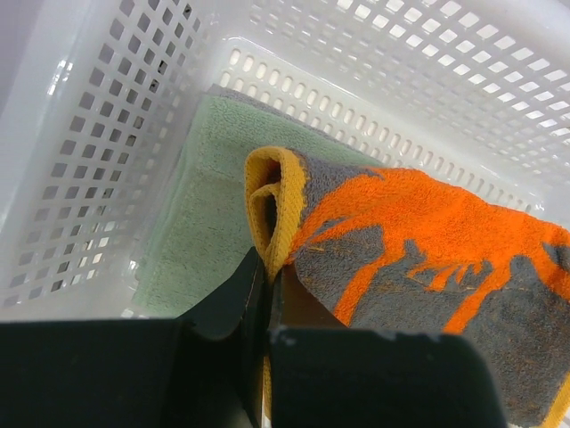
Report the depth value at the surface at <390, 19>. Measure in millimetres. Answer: 175
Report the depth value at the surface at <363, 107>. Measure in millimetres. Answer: 245
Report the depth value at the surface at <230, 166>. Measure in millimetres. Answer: 199
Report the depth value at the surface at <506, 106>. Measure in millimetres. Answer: 202
